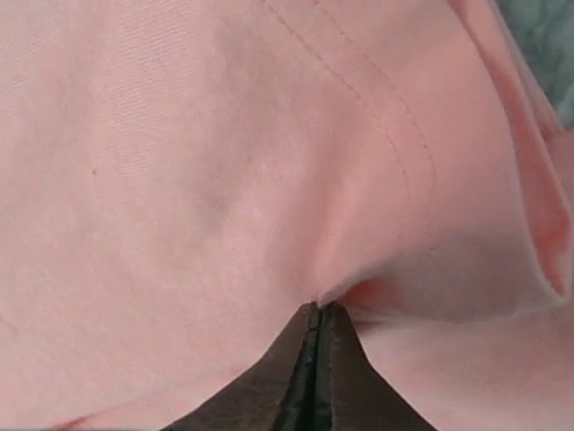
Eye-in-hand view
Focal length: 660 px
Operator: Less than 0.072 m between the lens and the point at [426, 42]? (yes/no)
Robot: No.
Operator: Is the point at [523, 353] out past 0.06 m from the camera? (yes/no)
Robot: Yes.
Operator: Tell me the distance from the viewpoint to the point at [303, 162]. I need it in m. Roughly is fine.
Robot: 0.14 m.
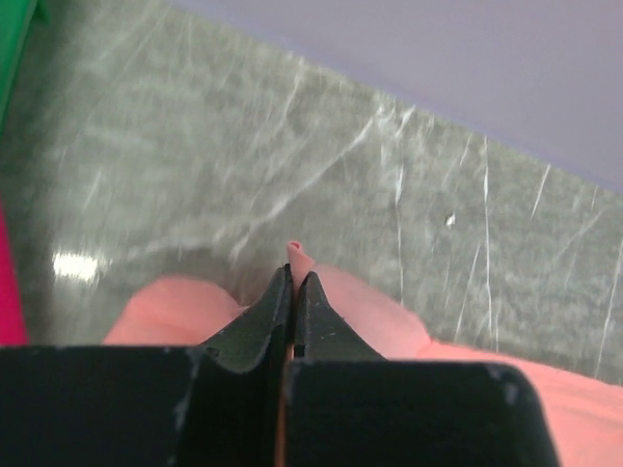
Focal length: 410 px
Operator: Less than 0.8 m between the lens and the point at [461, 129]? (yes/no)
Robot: Yes.
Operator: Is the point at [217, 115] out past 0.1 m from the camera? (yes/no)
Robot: Yes.
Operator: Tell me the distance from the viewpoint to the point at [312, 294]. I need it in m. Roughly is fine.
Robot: 0.11 m.
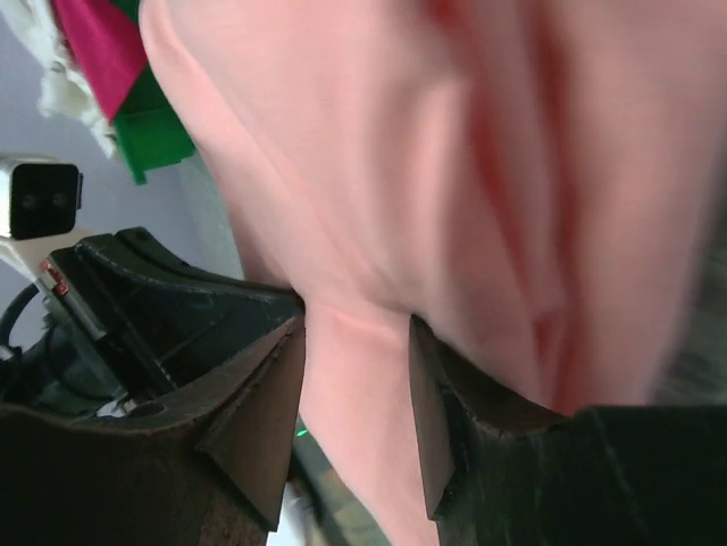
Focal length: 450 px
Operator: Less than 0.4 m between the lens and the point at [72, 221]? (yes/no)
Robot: Yes.
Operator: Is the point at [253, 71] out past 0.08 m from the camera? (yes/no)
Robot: Yes.
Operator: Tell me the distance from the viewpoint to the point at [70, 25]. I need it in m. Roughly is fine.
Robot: 0.33 m.
